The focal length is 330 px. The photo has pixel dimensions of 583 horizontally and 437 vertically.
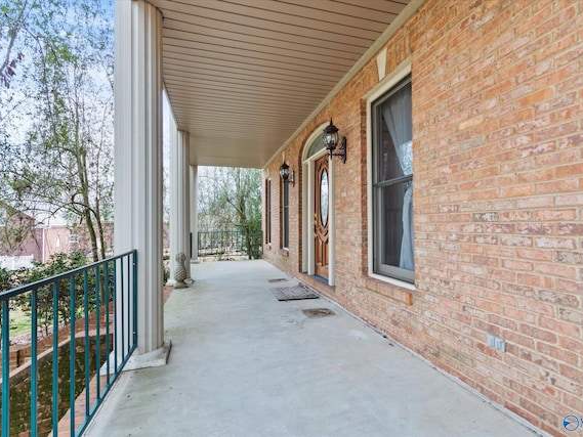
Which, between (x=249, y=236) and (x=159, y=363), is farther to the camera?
(x=249, y=236)

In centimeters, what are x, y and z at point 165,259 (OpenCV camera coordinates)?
(-312, 102, 829)

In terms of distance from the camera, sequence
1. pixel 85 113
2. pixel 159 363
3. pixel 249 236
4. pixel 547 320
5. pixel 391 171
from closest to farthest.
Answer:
pixel 547 320
pixel 159 363
pixel 391 171
pixel 85 113
pixel 249 236

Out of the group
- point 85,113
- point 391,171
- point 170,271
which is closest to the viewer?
point 391,171

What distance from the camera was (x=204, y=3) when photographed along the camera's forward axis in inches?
100

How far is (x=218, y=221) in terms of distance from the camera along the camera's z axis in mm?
11052

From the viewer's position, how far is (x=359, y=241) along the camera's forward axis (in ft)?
11.7

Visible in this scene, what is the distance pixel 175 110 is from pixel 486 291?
4535mm

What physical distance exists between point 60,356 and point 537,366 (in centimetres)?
398

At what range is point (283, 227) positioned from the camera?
7.39m

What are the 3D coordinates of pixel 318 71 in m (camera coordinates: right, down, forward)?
(0.29, -1.61, 3.62)

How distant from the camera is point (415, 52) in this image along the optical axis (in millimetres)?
2571

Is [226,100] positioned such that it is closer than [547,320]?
No

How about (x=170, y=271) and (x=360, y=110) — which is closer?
(x=360, y=110)

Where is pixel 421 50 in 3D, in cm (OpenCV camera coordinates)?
(99, -128, 250)

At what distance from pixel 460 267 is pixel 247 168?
8.50 m

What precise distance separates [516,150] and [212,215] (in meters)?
10.1

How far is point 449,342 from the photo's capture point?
2214 mm

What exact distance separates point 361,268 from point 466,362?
1.53 metres

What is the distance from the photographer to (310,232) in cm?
550

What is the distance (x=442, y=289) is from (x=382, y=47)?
2.20 meters

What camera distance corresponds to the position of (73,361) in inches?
62.2

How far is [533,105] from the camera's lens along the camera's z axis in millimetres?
1672
